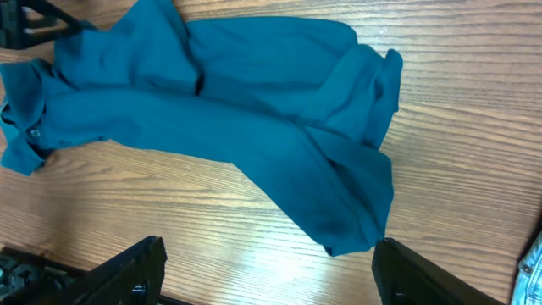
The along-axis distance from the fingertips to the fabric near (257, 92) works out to 0.29 m.
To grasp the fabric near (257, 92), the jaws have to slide left.
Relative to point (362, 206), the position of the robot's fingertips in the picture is lower.
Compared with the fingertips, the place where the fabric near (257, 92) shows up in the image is higher.
